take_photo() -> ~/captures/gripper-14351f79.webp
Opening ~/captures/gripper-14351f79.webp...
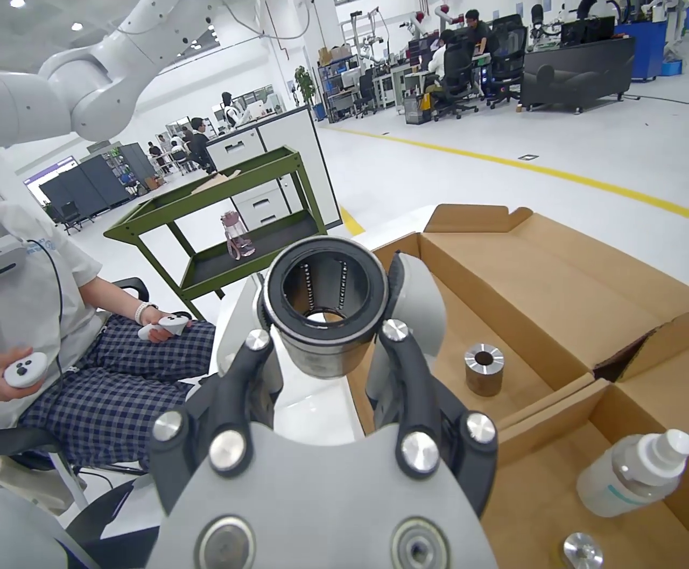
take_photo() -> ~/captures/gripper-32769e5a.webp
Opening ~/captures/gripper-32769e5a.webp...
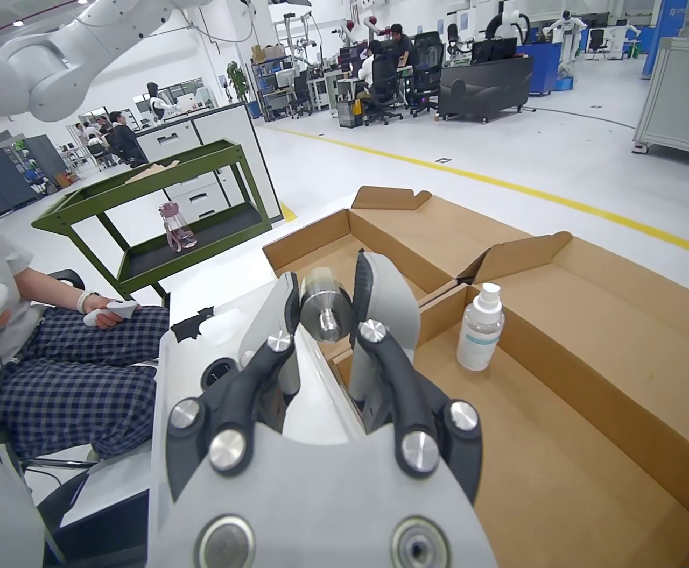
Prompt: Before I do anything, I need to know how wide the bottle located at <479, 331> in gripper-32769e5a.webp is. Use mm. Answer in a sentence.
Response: It measures about 40 millimeters.

